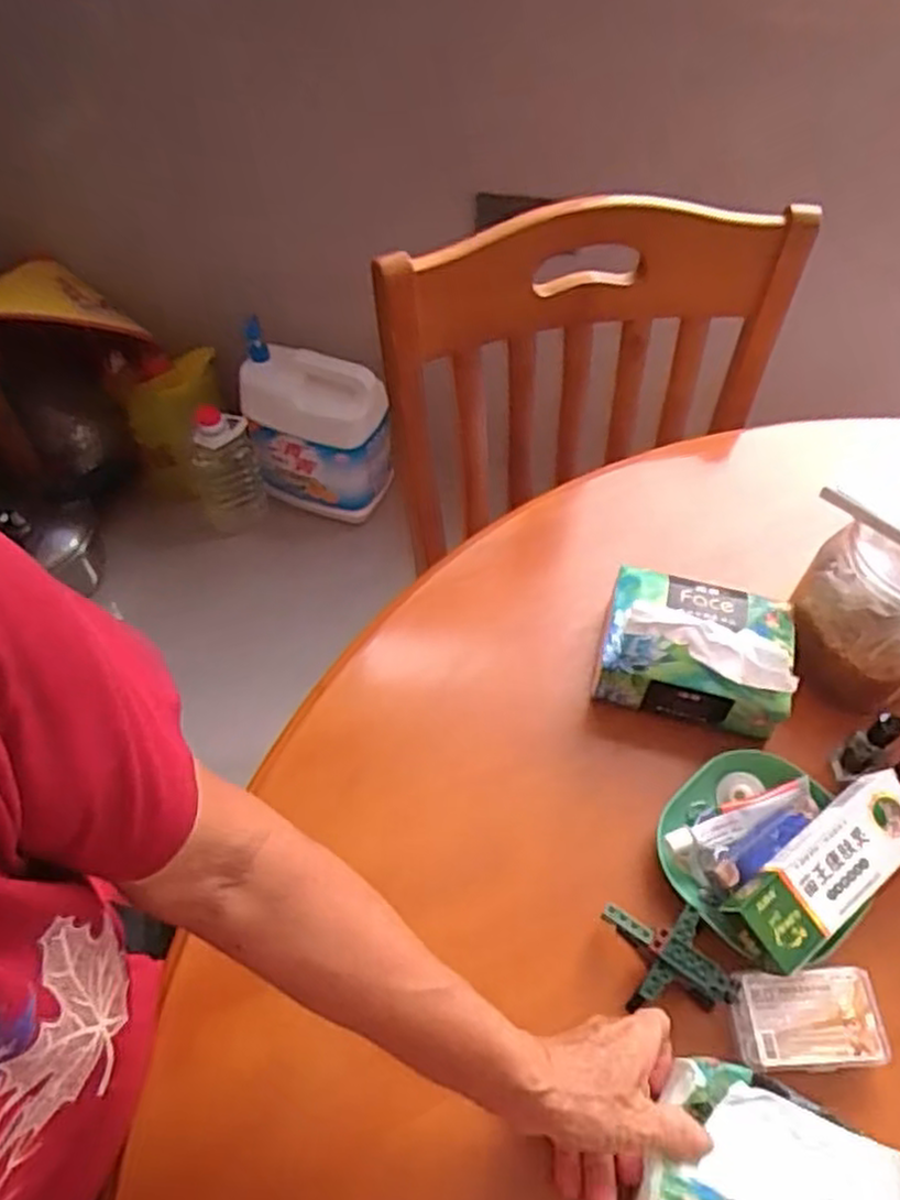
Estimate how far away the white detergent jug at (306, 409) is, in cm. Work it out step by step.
Edge pixels: (249, 319), (362, 522)
Real size ~ 44.6 cm
Size in the image = sqrt((362 - 249)**2 + (522 - 319)**2) = 232 px
Focal length ~ 810 px
Distance from the camera = focal length * real size / size in the image = 810 * 44.6 / 232 = 155.7 cm
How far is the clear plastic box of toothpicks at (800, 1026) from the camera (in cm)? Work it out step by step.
Edge pixels: (732, 1025), (882, 1016)
Real size ~ 9.0 cm
Size in the image = sqrt((882 - 732)**2 + (1025 - 1016)**2) = 150 px
Distance from the camera = focal length * real size / size in the image = 810 * 9.0 / 150 = 48.6 cm
